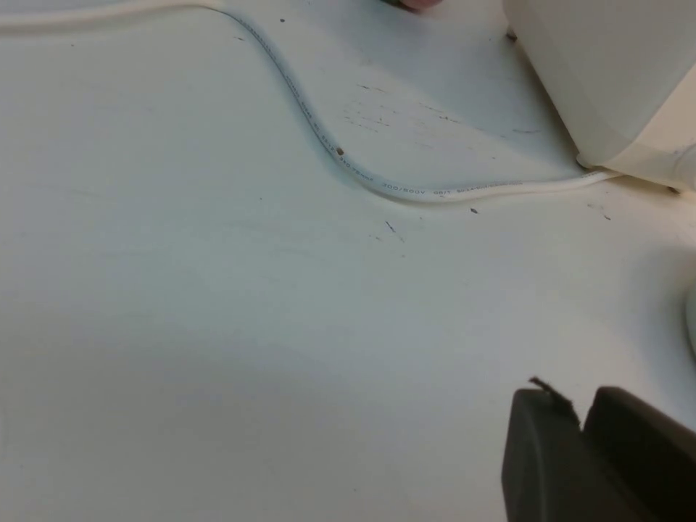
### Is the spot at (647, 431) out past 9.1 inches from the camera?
no

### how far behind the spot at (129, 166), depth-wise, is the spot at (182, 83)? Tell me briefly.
2.0 inches, approximately.

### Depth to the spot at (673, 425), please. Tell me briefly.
Depth: 3.8 inches.

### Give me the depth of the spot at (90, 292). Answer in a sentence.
It's about 8.2 inches away.

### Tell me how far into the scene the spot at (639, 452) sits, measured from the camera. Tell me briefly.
Around 3.9 inches.

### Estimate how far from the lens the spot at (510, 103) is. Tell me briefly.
17.8 inches or so.

